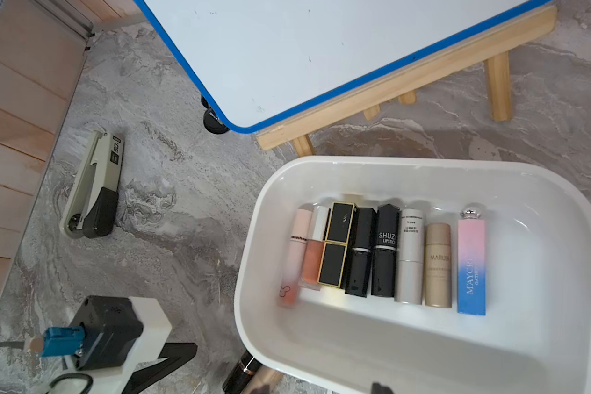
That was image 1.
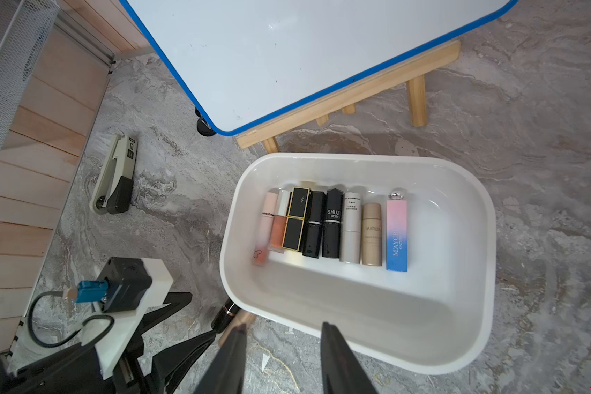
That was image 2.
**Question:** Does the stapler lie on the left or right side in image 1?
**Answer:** left

